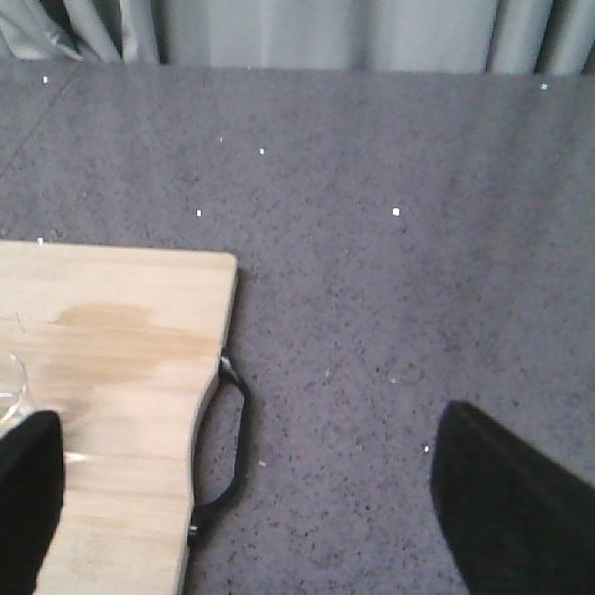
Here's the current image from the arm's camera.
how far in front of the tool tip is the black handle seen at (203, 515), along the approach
13.6 cm.
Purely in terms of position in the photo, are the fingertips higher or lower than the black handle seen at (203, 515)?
In the photo, the fingertips appear higher than the black handle seen at (203, 515).
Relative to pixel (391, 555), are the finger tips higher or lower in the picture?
In the picture, the finger tips appear higher than pixel (391, 555).
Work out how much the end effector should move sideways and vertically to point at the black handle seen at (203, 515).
2.4 cm left and 13.5 cm down in the gripper frame.
